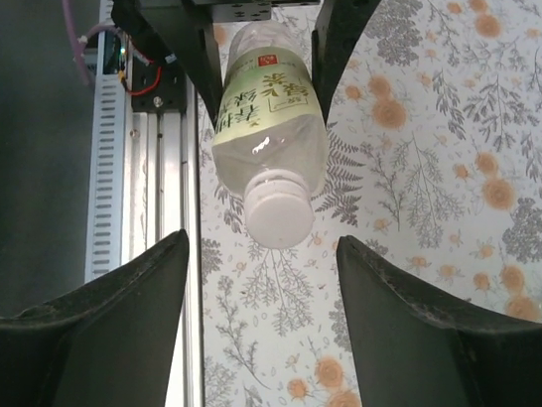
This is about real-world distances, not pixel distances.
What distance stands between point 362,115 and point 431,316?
18.77 inches

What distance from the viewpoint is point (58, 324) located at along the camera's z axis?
0.06 meters

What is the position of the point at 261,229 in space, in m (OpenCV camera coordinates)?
(-0.004, 0.011, 0.170)

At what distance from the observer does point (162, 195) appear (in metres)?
0.48

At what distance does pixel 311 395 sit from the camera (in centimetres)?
42.7

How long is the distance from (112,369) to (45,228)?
0.45m

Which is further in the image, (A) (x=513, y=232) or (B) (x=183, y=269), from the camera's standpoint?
(A) (x=513, y=232)

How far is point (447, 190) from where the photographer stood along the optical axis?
0.50m

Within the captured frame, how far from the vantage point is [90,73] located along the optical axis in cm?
51.6

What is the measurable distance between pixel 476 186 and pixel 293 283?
0.27 metres

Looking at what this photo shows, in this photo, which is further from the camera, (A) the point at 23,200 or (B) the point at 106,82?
(B) the point at 106,82

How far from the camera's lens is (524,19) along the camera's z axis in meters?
0.58

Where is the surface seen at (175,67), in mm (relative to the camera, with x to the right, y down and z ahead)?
(-127, -181, 511)

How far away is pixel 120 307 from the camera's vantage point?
3.20 inches

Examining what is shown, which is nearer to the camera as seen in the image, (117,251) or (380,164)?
(117,251)

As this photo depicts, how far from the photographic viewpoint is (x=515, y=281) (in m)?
0.47

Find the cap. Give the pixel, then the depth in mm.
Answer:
(280, 215), 167 mm
